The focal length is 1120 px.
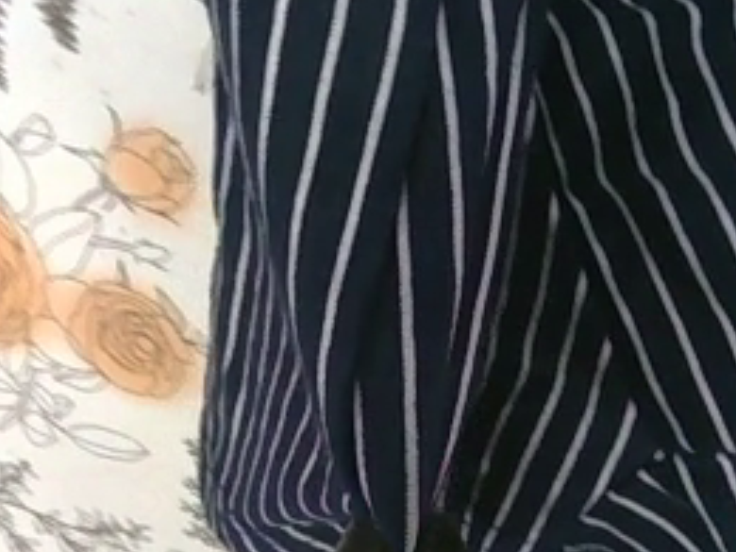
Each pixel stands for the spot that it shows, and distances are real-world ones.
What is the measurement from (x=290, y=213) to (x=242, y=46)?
0.062ft

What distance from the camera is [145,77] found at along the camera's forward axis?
20.1 cm

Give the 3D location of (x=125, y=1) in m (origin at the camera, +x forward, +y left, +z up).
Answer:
(0.196, 0.041, 0.046)

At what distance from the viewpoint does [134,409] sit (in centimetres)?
24.0

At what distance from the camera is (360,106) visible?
0.124 meters

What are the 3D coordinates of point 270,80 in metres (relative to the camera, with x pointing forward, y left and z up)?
(0.126, 0.011, 0.021)

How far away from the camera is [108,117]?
0.209 meters

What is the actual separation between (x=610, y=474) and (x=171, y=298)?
0.094 meters

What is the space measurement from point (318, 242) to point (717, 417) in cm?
7.4

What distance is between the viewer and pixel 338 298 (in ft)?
0.425

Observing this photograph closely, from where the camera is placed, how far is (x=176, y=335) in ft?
0.741

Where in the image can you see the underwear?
[530, 128]

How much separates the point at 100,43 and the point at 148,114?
0.047 ft

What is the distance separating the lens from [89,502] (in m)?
0.260

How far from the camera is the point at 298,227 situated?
0.128m
